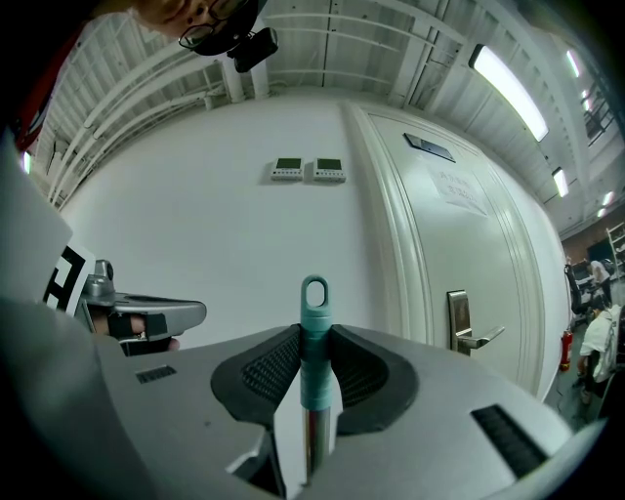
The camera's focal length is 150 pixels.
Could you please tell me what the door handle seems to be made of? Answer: The door handle seems to be made of shiny metal.
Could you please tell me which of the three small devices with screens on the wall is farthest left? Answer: There are only two such devices, not three.
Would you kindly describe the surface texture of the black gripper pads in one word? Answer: Ridged
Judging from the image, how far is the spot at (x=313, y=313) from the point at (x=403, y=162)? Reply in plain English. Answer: Roughly 605mm.
